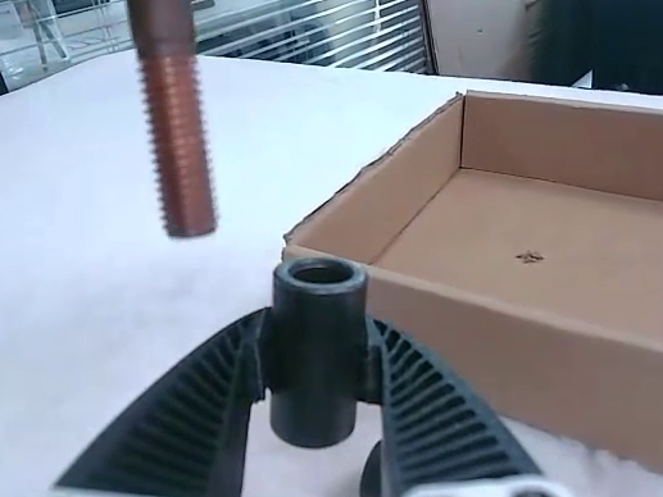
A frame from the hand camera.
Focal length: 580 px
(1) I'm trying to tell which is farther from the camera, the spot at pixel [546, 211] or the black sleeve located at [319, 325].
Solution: spot at pixel [546, 211]
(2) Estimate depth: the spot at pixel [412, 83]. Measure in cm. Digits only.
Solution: 45.5
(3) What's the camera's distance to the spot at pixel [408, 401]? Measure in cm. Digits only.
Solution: 9.8
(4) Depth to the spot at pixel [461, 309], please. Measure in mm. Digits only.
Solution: 164
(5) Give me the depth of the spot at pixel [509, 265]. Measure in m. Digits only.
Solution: 0.236
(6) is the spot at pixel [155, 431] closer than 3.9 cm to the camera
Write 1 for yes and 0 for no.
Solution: 0
